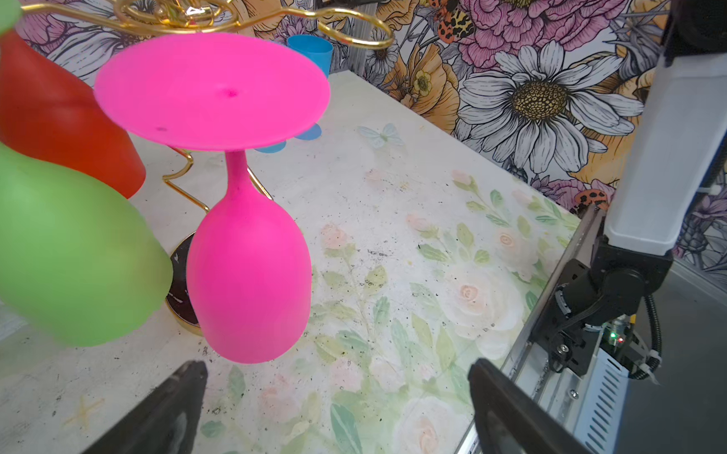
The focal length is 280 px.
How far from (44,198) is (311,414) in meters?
0.287

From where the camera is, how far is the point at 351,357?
0.350 meters

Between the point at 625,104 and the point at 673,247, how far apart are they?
357mm

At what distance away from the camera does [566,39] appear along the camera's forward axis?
58.3cm

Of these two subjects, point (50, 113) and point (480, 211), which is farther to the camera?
point (480, 211)

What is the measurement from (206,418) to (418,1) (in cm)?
89.5

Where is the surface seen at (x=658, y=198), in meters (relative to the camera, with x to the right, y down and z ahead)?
(0.311, -0.029, 0.331)

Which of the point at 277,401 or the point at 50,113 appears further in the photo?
the point at 277,401

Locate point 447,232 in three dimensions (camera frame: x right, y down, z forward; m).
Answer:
(0.146, 0.008, 0.520)

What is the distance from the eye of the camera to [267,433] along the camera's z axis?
0.285m

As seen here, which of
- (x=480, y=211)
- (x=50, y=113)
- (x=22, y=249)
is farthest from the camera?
(x=480, y=211)

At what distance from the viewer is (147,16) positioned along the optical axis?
0.499 ft

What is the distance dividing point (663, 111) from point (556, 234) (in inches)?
12.74

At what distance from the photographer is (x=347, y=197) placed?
0.517m

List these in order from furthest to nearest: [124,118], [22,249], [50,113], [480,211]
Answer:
[480,211], [50,113], [22,249], [124,118]

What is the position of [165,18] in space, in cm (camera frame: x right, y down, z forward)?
(-11.7, -11.5, 15.2)

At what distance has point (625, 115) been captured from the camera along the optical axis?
1.907 feet

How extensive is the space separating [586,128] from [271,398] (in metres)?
0.740

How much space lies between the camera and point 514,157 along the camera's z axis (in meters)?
0.742

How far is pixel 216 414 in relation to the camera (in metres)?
0.283

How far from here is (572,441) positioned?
71mm

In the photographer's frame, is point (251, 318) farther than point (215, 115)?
Yes

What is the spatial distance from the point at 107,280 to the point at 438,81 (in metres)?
0.822
